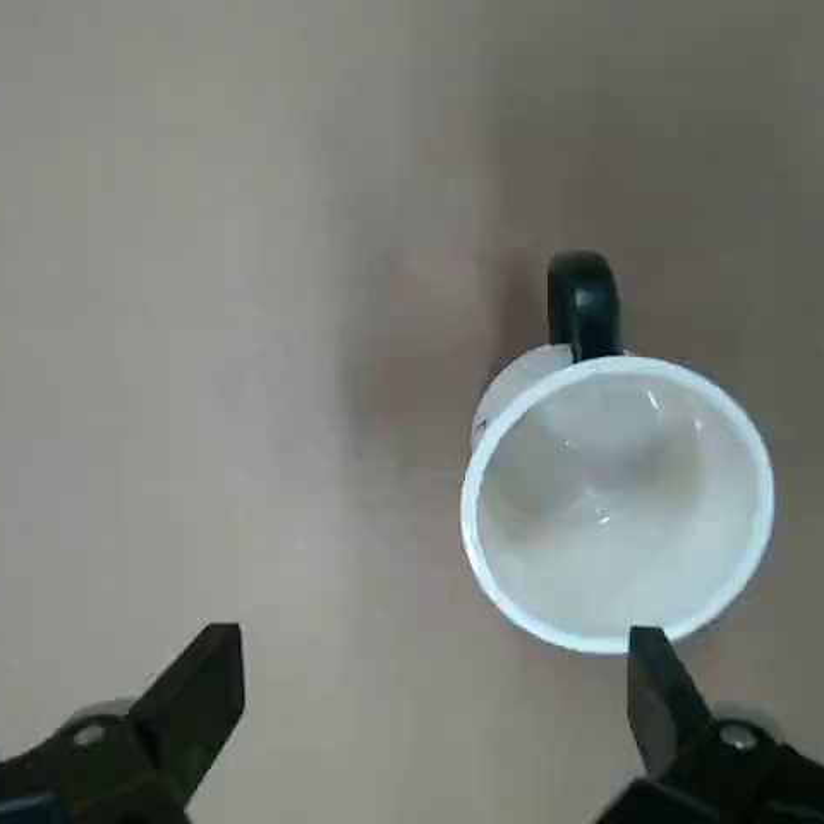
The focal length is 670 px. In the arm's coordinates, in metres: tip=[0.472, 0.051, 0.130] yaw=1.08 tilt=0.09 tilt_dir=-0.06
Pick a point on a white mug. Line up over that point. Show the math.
White mug: pixel (618, 490)
Where the gripper would land: (449, 477)
Offset right in the picture ≈ 0.072 m
Offset up in the picture ≈ -0.006 m
Picture right, in the arm's axes = (cos(yaw), sin(yaw)) = (cos(1.08), sin(1.08)) = (0.471, 0.882)
Picture up, in the arm's axes = (-sin(yaw), cos(yaw)) = (-0.882, 0.471)
Move = offset right × picture right + offset up × picture up = 0.072 × (0.471, 0.882) + (-0.006) × (-0.882, 0.471) = (0.039, 0.061) m
Target = tip + move = (0.472, 0.051) + (0.039, 0.061) = (0.511, 0.112) m
Distance to move = √(0.039² + 0.061²) = 0.072 m
Lined up already (within 0.02 m)? 0.072 ≥ 0.02, so no
